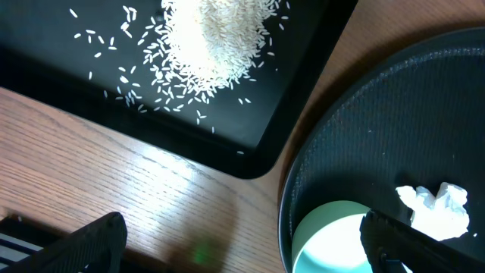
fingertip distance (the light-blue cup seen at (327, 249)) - 22.2 cm
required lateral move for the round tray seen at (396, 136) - Right
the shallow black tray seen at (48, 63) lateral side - Left
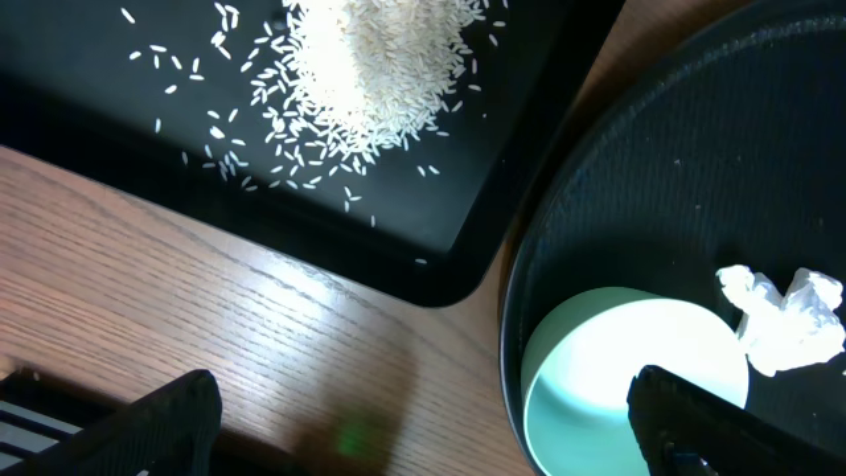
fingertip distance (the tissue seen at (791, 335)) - 27.0 cm
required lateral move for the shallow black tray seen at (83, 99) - Left
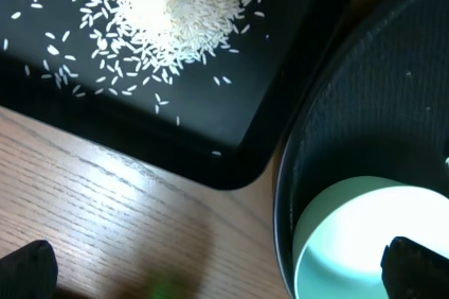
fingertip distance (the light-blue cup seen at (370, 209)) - 19.5 cm
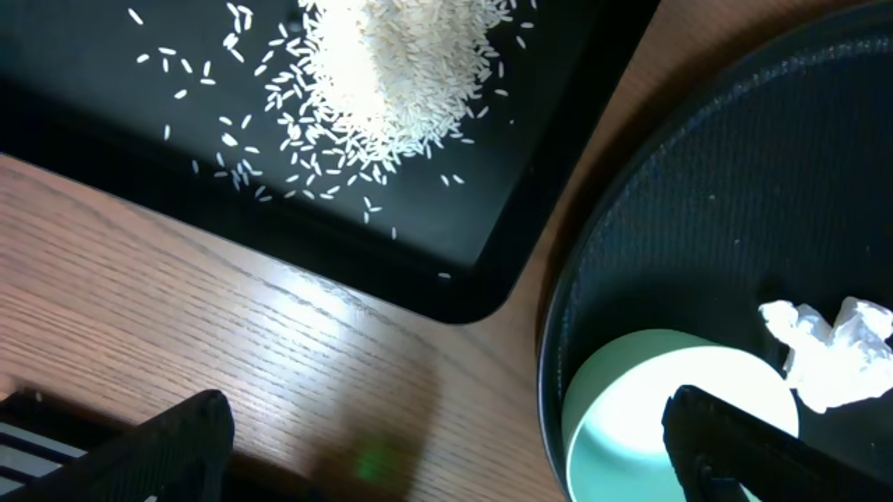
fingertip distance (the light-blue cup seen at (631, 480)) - 21.5 cm
